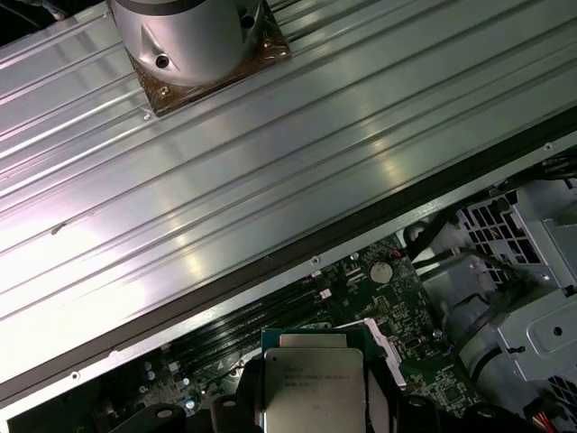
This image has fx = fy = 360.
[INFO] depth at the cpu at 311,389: 15 cm
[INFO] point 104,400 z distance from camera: 30 cm
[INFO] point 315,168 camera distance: 38 cm
